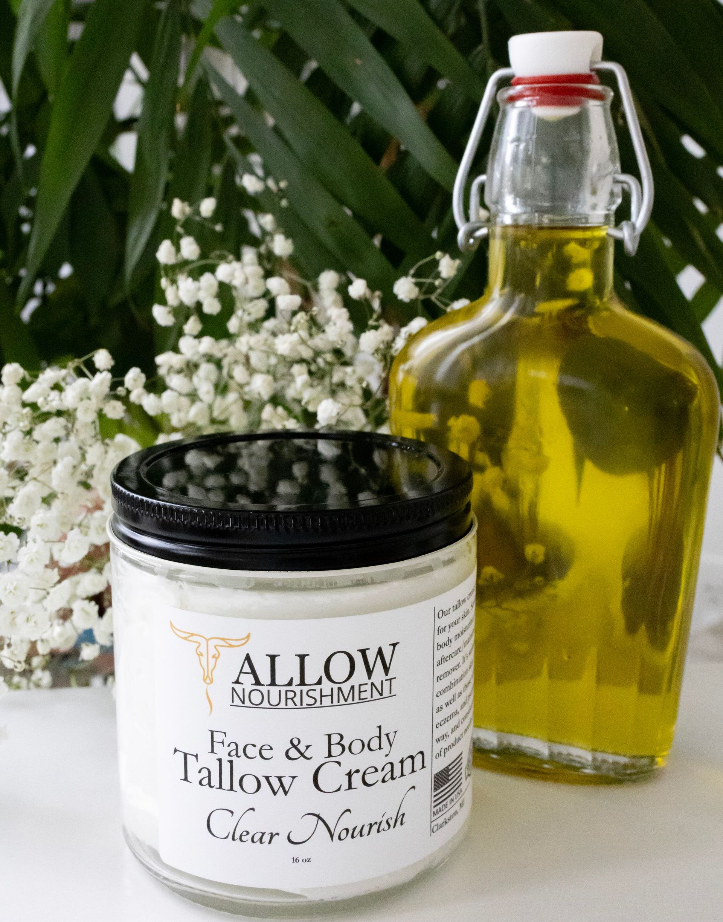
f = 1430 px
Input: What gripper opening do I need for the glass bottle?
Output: The glass bottle: about 95 mm.
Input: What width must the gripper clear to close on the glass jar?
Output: Roughly 88 mm.
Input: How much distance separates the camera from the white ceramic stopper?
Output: About 395 mm.
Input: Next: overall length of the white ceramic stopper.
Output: I make the white ceramic stopper about 26 mm.
